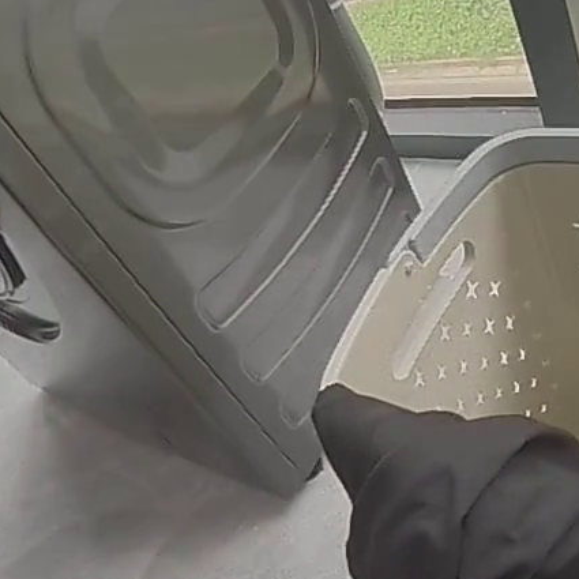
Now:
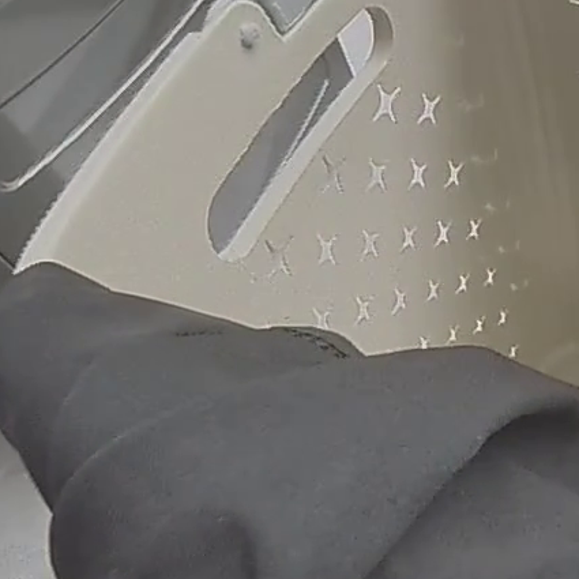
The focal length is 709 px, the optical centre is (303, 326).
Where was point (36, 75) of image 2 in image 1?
[236, 255]
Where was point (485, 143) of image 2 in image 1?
[525, 303]
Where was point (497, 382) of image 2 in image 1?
[528, 424]
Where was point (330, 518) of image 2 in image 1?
[474, 465]
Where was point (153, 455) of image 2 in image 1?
[411, 450]
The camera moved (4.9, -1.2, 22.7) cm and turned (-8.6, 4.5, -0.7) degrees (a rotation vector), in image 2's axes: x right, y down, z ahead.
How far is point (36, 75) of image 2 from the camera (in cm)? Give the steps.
In image 1: (236, 255)
Lens distortion: too large to triangulate
Estimated depth ≈ 38.8 cm
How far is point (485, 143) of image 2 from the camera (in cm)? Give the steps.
In image 1: (525, 303)
Lens distortion: too large to triangulate
Estimated depth ≈ 32.0 cm
